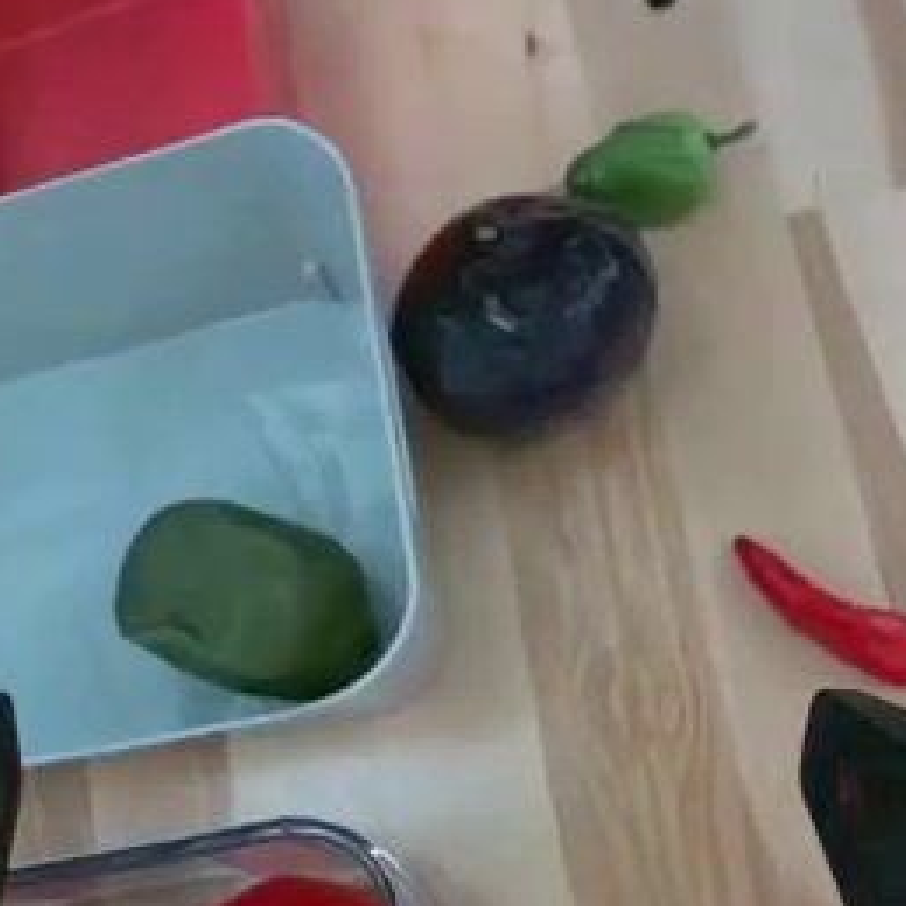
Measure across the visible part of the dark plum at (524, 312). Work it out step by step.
True span ≈ 5.7 cm
Edge pixels: (472, 208), (574, 412)
Apparent span = √((574 - 472)² + (412 - 208)²) = 228 px
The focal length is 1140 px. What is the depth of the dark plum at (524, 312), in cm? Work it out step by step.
Depth = focal length × true span / apparent span = 1140 × 5.7 / 228 = 28.5 cm
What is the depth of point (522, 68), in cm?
34.0
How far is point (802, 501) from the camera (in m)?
0.291
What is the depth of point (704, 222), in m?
0.314
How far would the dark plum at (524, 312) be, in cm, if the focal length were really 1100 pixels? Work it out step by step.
Depth = focal length × true span / apparent span = 1100 × 5.7 / 228 = 27.5 cm
